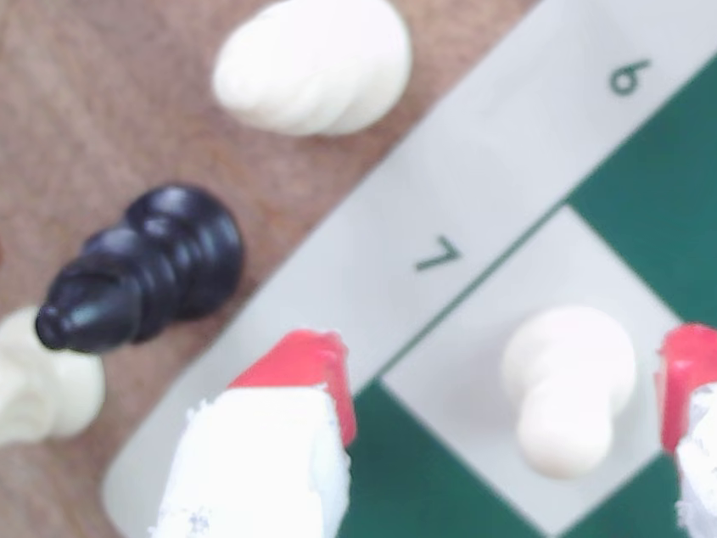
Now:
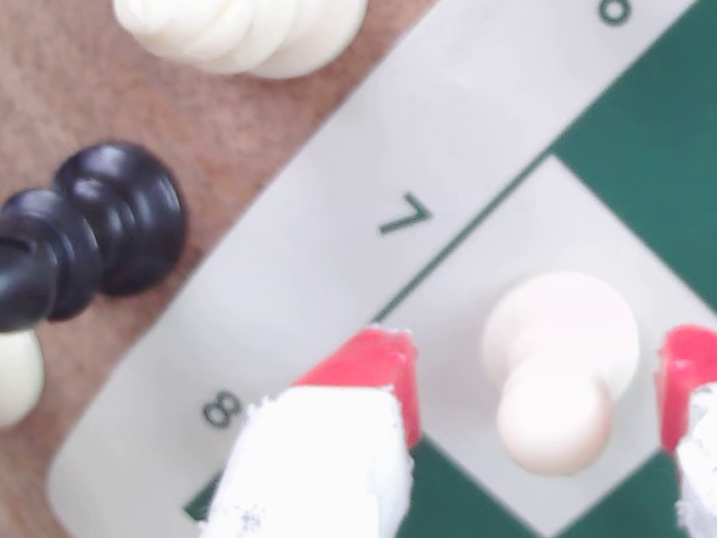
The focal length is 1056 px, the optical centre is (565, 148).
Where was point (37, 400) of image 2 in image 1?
[98, 413]
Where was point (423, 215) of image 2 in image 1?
[454, 255]
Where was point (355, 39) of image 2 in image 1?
[400, 102]
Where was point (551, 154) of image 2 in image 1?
[565, 204]
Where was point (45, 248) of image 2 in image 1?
[131, 281]
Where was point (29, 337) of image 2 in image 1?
[96, 356]
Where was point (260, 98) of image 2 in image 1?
[313, 149]
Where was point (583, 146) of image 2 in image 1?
[594, 198]
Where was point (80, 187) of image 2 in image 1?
[150, 224]
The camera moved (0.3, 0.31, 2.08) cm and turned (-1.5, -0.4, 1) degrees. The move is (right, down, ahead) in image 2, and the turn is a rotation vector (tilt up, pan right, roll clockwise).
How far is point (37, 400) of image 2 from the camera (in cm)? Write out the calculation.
Same point in image 1: (98, 413)
Lens distortion: too large to triangulate
Depth by eye ≈ 13.2 cm
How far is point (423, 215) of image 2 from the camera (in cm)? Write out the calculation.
Same point in image 1: (454, 255)
Lens distortion: small
Corrected for the turn = (454, 255) rotated by (1.5, 0.4, -1) degrees = (463, 229)
Disparity in x = 463 - 423 = 40 px
Pixels from centre = 463 - 565 = -102 px
Depth = (focal length × move right - pixels from centre × move ahead) / disparity = (1056 × 0.3 - (-102) × 2.08) / 40 = (316.8 - (-212.16)) / 40 = 528.96 / 40 = 13.2 cm
